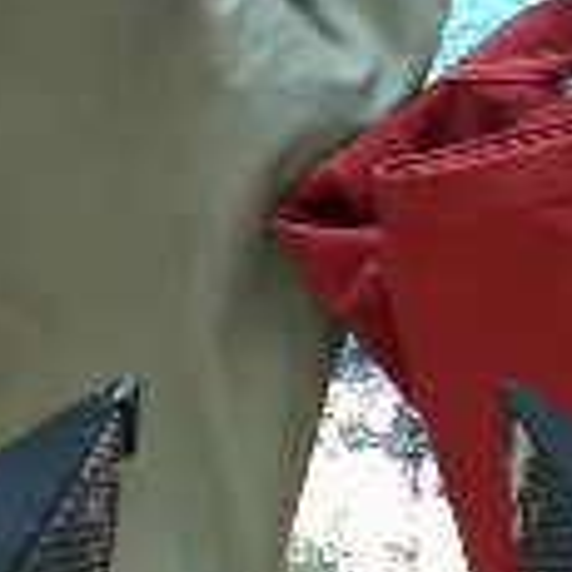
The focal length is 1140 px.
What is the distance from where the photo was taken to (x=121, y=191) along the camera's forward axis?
498mm

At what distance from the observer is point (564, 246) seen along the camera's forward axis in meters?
0.400

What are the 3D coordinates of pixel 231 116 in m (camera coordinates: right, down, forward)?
(-0.024, -0.073, 0.489)

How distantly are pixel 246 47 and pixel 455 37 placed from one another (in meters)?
0.090

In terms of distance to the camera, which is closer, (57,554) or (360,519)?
(57,554)

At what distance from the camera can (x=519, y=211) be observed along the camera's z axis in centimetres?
39.7

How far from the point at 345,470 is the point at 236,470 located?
0.047m

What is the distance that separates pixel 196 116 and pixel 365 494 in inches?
7.02

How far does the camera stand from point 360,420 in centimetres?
48.9

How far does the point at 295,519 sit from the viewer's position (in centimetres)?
49.2

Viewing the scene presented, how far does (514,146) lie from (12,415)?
252 millimetres

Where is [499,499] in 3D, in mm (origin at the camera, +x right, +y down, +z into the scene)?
(80, 80, 426)

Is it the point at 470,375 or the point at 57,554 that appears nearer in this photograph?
the point at 57,554

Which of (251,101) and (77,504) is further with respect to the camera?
(251,101)

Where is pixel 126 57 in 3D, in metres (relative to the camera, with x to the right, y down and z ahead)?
(-0.069, -0.099, 0.494)

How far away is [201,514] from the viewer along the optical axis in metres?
0.495

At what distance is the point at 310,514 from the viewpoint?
1.614 ft

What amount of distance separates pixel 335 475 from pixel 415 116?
157 mm

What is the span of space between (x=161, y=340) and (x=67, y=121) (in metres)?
0.105

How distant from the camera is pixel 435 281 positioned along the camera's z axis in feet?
1.339

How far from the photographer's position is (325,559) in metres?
0.491
